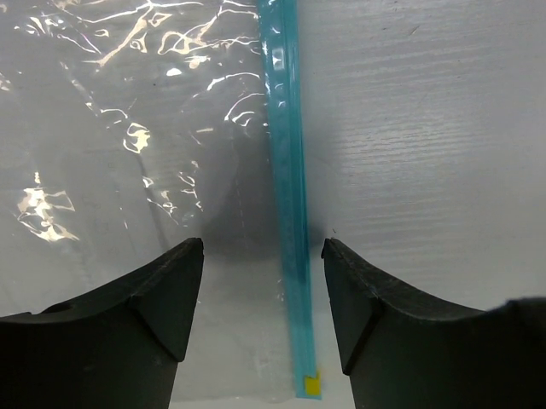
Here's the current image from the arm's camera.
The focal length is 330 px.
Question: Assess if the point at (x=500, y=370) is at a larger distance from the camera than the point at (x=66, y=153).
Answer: no

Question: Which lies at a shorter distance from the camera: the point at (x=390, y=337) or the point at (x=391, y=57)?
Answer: It's the point at (x=390, y=337).

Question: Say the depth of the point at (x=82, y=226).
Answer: Depth: 15.0 cm.

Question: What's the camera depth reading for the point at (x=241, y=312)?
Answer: Roughly 17.6 cm.

